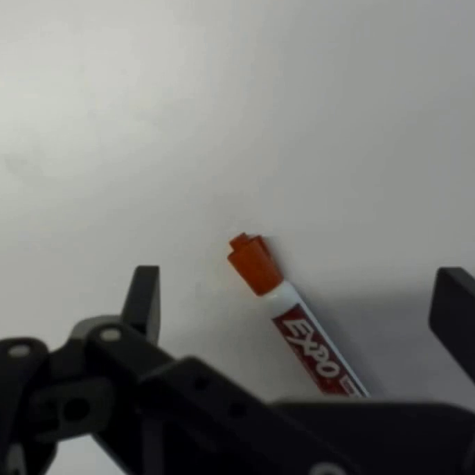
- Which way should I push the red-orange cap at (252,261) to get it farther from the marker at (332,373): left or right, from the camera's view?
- left
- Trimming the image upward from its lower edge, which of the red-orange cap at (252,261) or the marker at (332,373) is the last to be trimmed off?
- the red-orange cap
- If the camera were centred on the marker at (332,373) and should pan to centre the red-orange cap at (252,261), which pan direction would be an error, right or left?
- right
